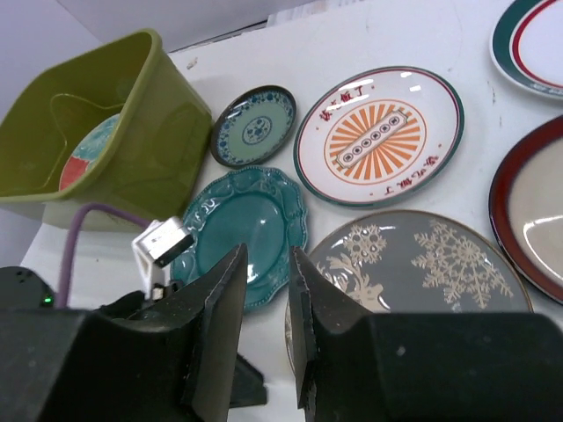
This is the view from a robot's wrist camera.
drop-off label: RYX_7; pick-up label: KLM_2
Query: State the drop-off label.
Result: The drop-off label is RYX_7.
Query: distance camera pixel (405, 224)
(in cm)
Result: 35.6cm
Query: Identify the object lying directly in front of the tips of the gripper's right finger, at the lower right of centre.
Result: It is a large grey plate decorated with pale snowflake-like patterns.
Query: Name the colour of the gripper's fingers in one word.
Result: Black
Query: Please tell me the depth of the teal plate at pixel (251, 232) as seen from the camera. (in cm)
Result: 44.6cm
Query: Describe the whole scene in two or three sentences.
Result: Several plates with different colours and patterns are spread out on a white surface, and an olive bin with a plate inside stands at the left. A black two-fingered gripper reaches in from the bottom of the view, with a cable and connector beside it.
